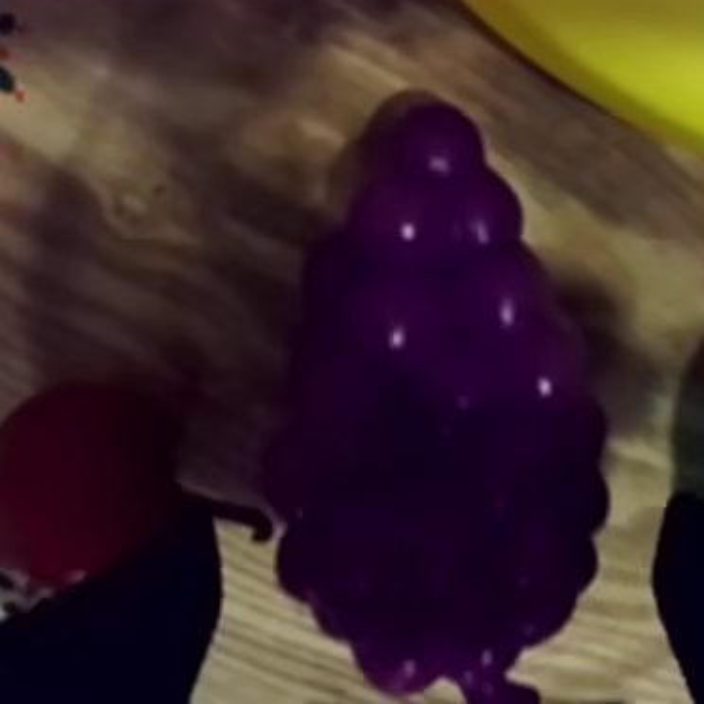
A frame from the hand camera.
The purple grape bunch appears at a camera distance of 0.125 m.
